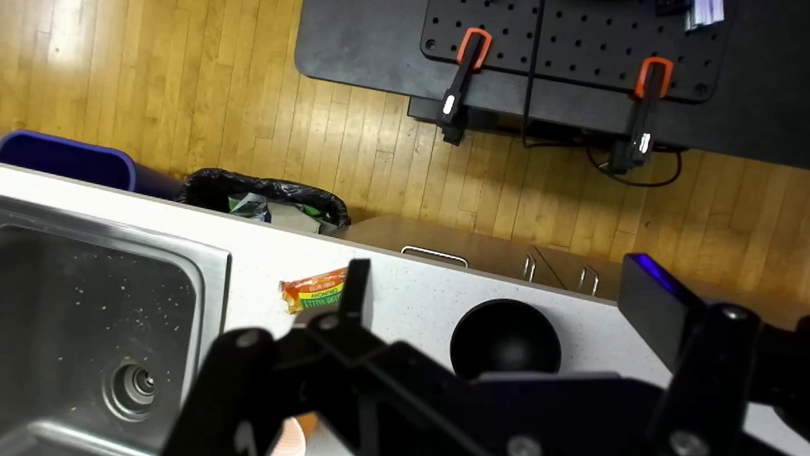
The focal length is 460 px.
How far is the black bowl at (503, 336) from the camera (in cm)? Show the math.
Real size ≈ 12.1 cm
Edge pixels: (450, 342), (556, 333)
Size in the image = √((556 - 450)² + (342 - 333)²) = 106 px
Distance from the camera = focal length · real size / size in the image = 460 · 12.1 / 106 = 52.5 cm
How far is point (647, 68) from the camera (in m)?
0.50
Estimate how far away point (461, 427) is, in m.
0.07
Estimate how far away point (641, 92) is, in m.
0.50
